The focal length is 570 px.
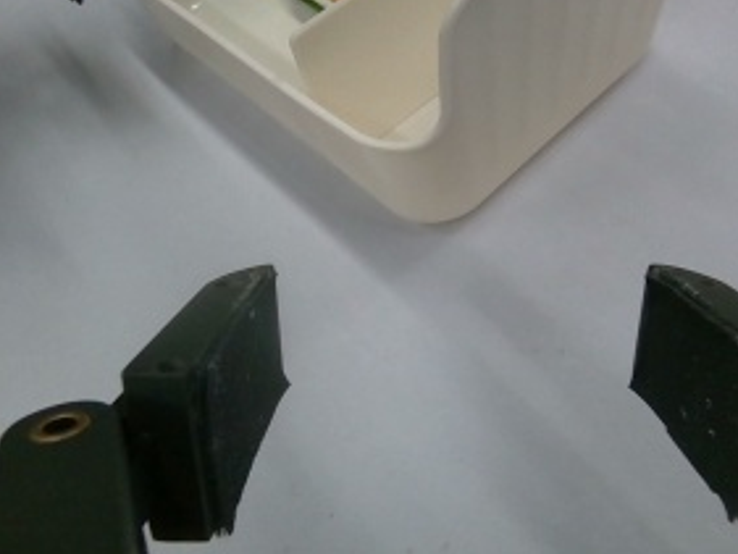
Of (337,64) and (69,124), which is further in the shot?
(69,124)

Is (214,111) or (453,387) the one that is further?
(214,111)

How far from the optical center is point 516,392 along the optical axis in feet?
0.54

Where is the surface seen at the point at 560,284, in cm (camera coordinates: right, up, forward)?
(6.2, -0.3, 17.8)

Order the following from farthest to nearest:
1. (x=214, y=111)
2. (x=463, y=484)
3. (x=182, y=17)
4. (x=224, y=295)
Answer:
(x=214, y=111) → (x=182, y=17) → (x=463, y=484) → (x=224, y=295)

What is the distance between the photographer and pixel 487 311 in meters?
0.18

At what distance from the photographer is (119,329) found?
0.22 m

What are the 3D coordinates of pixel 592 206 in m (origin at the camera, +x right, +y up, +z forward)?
(0.077, 0.024, 0.190)

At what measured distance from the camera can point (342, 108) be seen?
21.2cm

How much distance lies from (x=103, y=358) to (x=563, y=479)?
0.541 ft

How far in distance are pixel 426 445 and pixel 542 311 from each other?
5.5 cm

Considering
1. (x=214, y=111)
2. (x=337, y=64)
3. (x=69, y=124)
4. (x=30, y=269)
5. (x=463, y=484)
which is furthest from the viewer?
(x=69, y=124)

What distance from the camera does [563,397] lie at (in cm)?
15.8

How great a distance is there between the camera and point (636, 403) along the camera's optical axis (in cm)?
15.1

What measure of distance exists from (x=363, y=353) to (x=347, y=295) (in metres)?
0.02

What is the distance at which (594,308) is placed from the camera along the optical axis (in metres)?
0.17

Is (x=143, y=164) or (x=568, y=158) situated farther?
(x=143, y=164)

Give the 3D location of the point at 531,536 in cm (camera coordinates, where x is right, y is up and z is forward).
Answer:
(4.2, -6.7, 14.2)

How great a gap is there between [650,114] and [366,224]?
114mm

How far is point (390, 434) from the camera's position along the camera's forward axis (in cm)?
16.9

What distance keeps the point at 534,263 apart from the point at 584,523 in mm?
81

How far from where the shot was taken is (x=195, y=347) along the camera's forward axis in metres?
0.07

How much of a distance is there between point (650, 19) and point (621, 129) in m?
0.04
